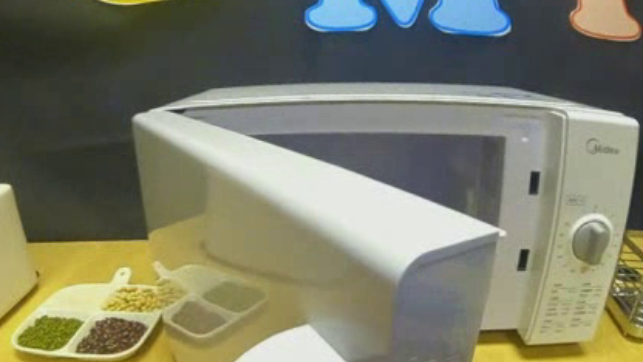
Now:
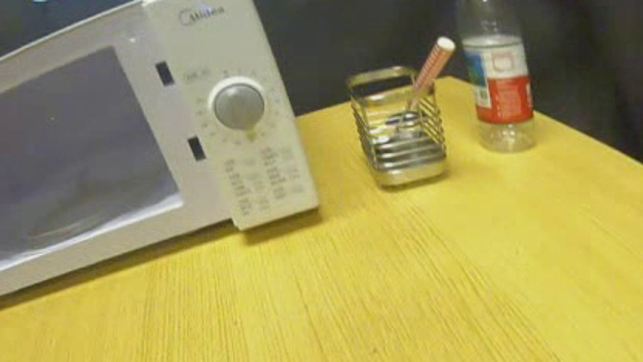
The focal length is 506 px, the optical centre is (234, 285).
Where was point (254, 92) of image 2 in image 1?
[607, 232]
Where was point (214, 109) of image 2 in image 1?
[574, 235]
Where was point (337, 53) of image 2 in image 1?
hidden
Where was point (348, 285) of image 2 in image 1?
out of view
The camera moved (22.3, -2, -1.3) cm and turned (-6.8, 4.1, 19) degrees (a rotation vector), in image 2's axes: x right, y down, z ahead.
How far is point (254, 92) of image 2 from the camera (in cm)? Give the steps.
Same point in image 1: (607, 232)
Lens distortion: too large to triangulate
Depth: about 34.7 cm
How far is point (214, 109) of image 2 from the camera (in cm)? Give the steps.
Same point in image 1: (574, 235)
Lens distortion: too large to triangulate
Depth: about 35.4 cm
